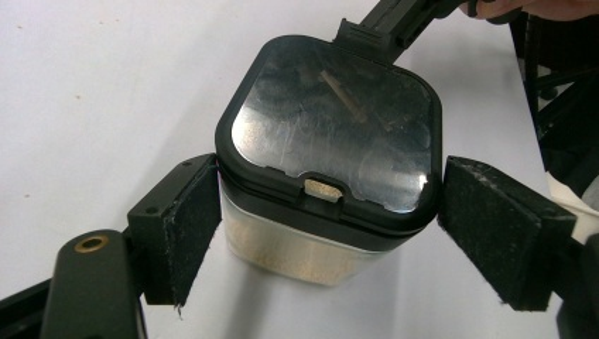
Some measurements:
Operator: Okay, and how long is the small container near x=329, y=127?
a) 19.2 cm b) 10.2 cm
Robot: b
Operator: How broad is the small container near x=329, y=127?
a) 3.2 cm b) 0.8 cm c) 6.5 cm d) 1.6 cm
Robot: c
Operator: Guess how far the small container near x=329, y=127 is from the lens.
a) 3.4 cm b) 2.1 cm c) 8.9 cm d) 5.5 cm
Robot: c
